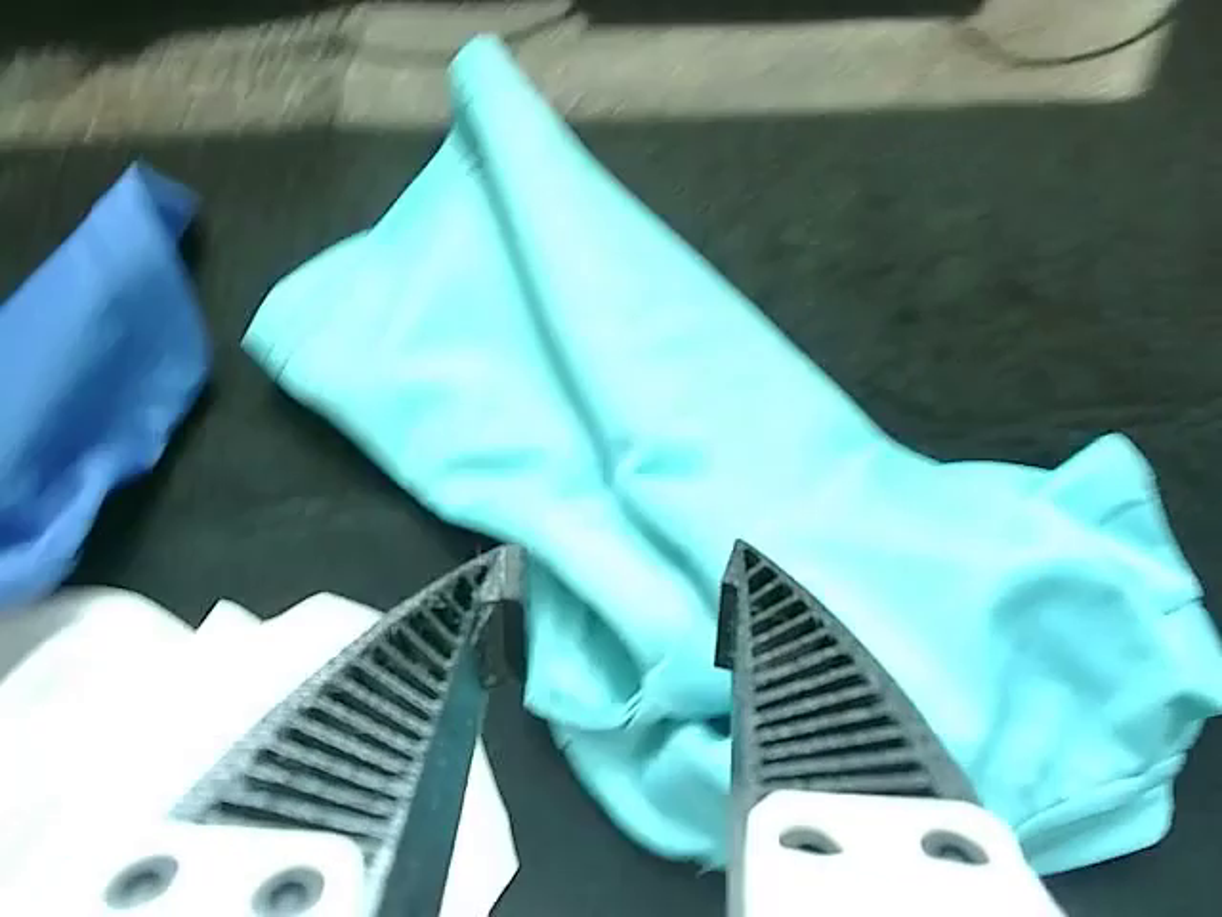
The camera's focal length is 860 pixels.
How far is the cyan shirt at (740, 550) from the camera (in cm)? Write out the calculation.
True size ≈ 34.2 cm
Endpoints: (296, 269), (1169, 822)
Apparent size = √((1169 − 296)² + (822 − 269)²) = 1033 px
Distance = focal length × true size ÷ apparent size = 860 × 34.2 ÷ 1033 = 28.5 cm
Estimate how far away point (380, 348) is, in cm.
30.6
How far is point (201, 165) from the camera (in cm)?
36.7
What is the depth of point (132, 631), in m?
0.283
